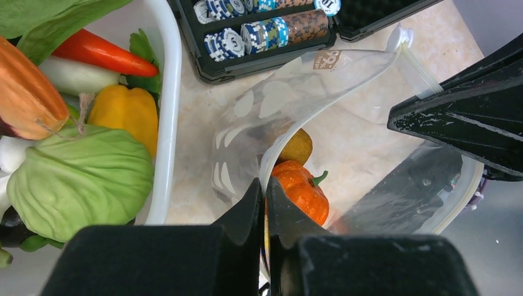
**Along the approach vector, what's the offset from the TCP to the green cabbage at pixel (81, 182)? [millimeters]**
That'd be 21 mm.

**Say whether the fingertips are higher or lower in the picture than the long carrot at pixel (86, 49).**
In the picture, the fingertips appear lower than the long carrot at pixel (86, 49).

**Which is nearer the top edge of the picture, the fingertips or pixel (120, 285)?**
The fingertips are closer to the top edge than pixel (120, 285).

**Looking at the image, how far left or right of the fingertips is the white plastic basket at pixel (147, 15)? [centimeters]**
It comes to 10.3 cm left.

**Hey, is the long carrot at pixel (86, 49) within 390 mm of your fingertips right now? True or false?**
True

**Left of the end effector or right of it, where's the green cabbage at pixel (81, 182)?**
For the green cabbage at pixel (81, 182), it's left.

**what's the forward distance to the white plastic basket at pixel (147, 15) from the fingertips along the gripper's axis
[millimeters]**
155 mm more.

